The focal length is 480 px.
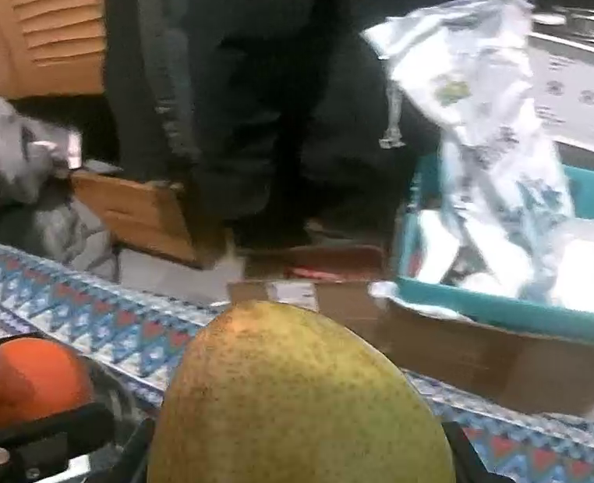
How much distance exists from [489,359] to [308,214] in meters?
0.493

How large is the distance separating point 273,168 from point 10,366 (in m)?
0.543

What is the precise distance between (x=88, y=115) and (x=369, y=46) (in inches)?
30.21

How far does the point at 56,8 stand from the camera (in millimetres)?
709

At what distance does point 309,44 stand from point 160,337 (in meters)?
0.374

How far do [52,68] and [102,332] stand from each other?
614 millimetres

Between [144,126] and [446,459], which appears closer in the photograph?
[446,459]

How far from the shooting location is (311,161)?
69.6cm

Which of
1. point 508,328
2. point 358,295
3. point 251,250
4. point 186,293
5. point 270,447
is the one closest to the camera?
point 270,447

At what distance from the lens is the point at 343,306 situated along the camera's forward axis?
78.5 centimetres

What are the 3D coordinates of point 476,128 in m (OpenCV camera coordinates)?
(0.197, -0.130, 0.499)

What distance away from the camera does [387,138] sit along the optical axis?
0.532 meters

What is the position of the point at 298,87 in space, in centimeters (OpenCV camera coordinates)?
(0.1, -20.0, 60.2)

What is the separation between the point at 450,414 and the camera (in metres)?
0.351

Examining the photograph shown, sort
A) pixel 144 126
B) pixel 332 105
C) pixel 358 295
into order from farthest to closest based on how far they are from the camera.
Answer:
pixel 358 295 → pixel 144 126 → pixel 332 105

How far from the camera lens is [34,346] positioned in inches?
5.79

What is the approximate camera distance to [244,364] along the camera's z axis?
84mm

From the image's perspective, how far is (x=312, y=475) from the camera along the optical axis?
0.241 feet

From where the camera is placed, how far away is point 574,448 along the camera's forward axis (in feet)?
1.015

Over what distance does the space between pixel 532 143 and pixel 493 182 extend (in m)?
0.130

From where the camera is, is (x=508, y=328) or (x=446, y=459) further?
(x=508, y=328)

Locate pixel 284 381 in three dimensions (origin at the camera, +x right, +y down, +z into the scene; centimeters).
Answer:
(-0.2, 2.4, 8.1)

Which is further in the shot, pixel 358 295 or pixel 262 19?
pixel 358 295
